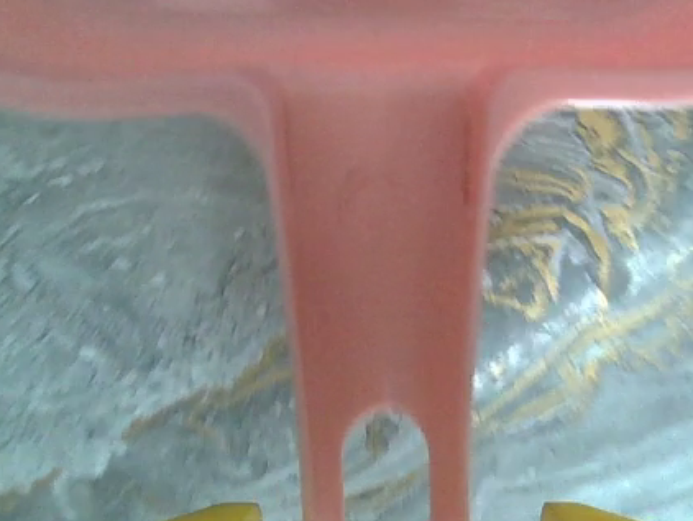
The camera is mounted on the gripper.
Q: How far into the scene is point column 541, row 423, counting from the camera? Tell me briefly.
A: It's roughly 13 cm from the lens.
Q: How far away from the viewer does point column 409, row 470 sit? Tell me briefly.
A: Depth: 14 cm.
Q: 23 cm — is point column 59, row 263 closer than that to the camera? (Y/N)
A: Y
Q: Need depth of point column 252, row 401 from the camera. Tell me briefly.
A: I'd estimate 13 cm.
